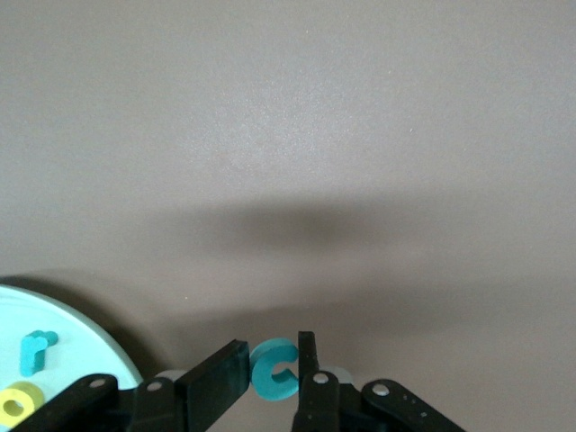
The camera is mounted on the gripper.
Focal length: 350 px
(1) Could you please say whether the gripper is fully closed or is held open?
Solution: The gripper is partly open, with a teal C-shaped piece between its fingers.
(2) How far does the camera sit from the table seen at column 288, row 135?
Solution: Approx. 7.7 in
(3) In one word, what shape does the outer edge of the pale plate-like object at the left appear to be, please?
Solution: Round
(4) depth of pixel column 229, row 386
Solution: Approx. 5.2 in
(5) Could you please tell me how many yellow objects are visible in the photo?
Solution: One
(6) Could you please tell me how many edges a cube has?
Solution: Twelve edges
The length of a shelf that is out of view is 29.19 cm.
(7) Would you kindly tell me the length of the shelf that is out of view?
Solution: 29.19 cm
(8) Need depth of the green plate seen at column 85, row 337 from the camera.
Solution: Approx. 7.7 in
